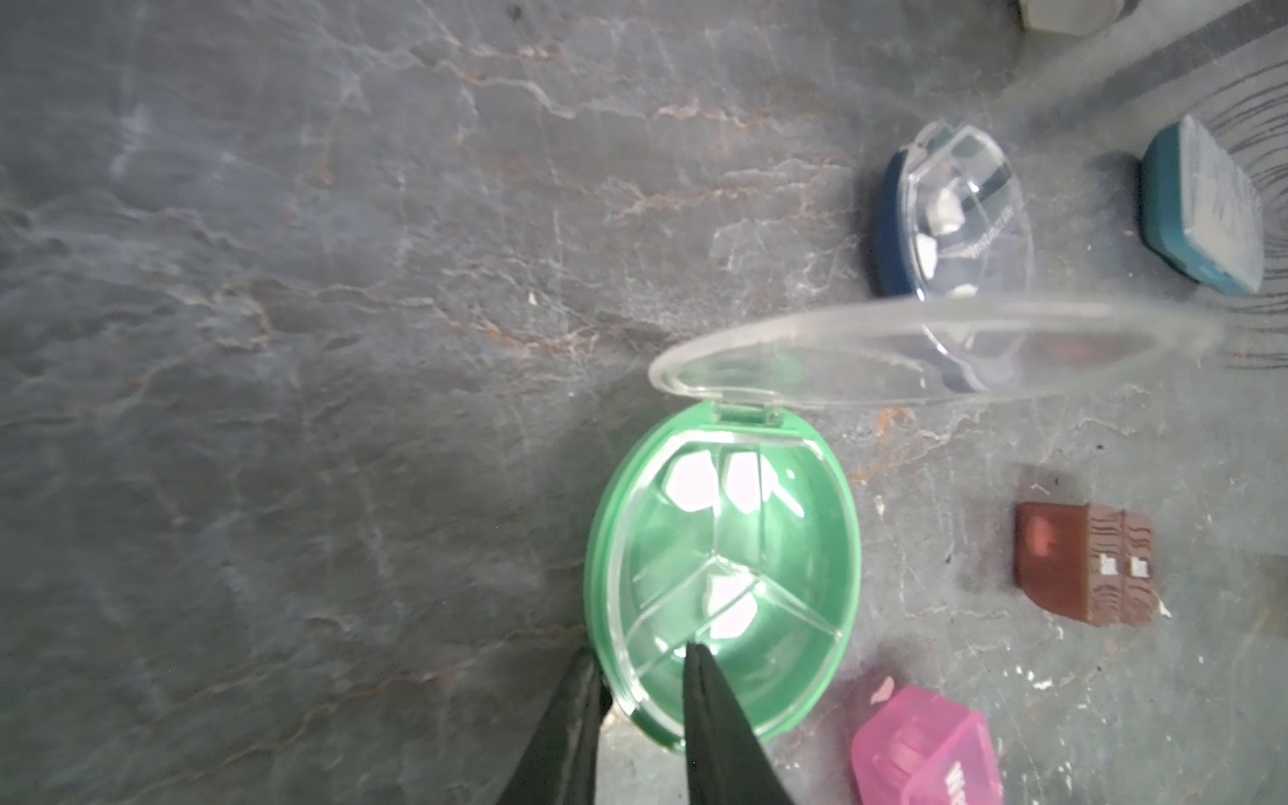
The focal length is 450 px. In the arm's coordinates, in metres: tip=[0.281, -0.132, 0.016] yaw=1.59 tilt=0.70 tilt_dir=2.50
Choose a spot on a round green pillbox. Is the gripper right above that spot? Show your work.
Round green pillbox: at (725, 579)
Where the gripper would land: (640, 660)
Offset right in the picture ~ 0.027 m
Offset up in the picture ~ 0.010 m
Picture right, in the arm's axes = (cos(yaw), sin(yaw)) = (cos(1.59), sin(1.59)) = (-0.019, 1.000)
Picture up, in the arm's axes = (-sin(yaw), cos(yaw)) = (-1.000, -0.019)
Move = offset right * picture right + offset up * picture up = 0.027 * (-0.019, 1.000) + 0.010 * (-1.000, -0.019) = (-0.011, 0.027) m
Goal = tip + move = (0.281, -0.132) + (-0.011, 0.027) = (0.270, -0.105) m
Length of the move = sqrt((-0.011)**2 + 0.027**2) = 0.029 m
Lined up (within 0.02 m)? 0.029 >= 0.02, so no
